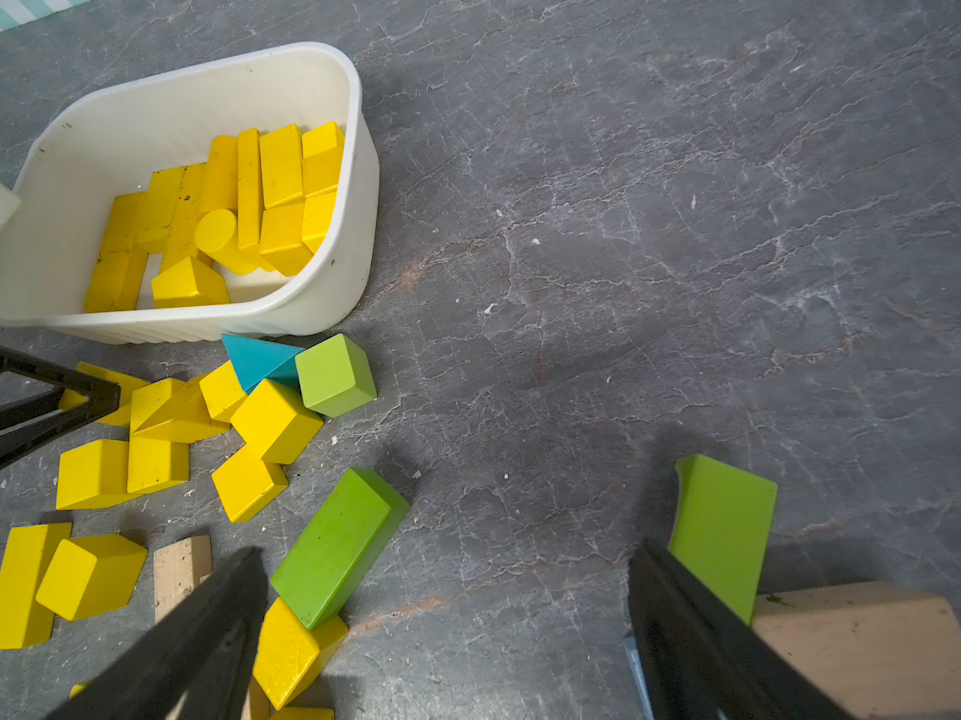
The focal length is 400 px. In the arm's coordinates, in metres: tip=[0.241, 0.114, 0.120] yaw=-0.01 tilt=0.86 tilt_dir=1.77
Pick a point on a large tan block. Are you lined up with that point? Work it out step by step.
Large tan block: pixel (868, 648)
Going straight down, the gripper lands at: (498, 547)
Gap right in the picture ≈ 0.124 m
Gap up in the picture ≈ -0.025 m
Picture right, in the arm's axes = (cos(yaw), sin(yaw)) = (cos(-0.01), sin(-0.01)) = (1.000, -0.010)
Picture up, in the arm's axes = (-sin(yaw), cos(yaw)) = (0.010, 1.000)
Move = gap right × picture right + gap up × picture up = 0.124 × (1.000, -0.010) + (-0.025) × (0.010, 1.000) = (0.124, -0.026) m
Target = tip + move = (0.241, 0.114) + (0.124, -0.026) = (0.365, 0.088) m
Distance to move = √(0.124² + (-0.026)²) = 0.127 m
Lined up (within 0.02 m)? 0.127 ≥ 0.02, so no
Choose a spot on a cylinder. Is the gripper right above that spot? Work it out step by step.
Cylinder: pixel (217, 239)
Going straight down, the gripper lands at: (498, 547)
Gap right in the picture ≈ -0.166 m
Gap up in the picture ≈ 0.164 m
Picture right, in the arm's axes = (cos(yaw), sin(yaw)) = (cos(-0.01), sin(-0.01)) = (1.000, -0.010)
Picture up, in the arm's axes = (-sin(yaw), cos(yaw)) = (0.010, 1.000)
Move = gap right × picture right + gap up × picture up = -0.166 × (1.000, -0.010) + 0.164 × (0.010, 1.000) = (-0.164, 0.166) m
Target = tip + move = (0.241, 0.114) + (-0.164, 0.166) = (0.077, 0.280) m
Distance to move = √((-0.164)² + 0.166²) = 0.233 m
Lined up (within 0.02 m)? 0.233 ≥ 0.02, so no
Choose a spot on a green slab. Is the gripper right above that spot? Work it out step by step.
Green slab: pixel (722, 530)
Going straight down, the gripper lands at: (498, 547)
Gap right in the picture ≈ 0.088 m
Gap up in the picture ≈ 0.008 m
Picture right, in the arm's axes = (cos(yaw), sin(yaw)) = (cos(-0.01), sin(-0.01)) = (1.000, -0.010)
Picture up, in the arm's axes = (-sin(yaw), cos(yaw)) = (0.010, 1.000)
Move = gap right × picture right + gap up × picture up = 0.088 × (1.000, -0.010) + 0.008 × (0.010, 1.000) = (0.088, 0.007) m
Target = tip + move = (0.241, 0.114) + (0.088, 0.007) = (0.329, 0.121) m
Distance to move = √(0.088² + 0.007²) = 0.088 m
Lined up (within 0.02 m)? 0.088 ≥ 0.02, so no
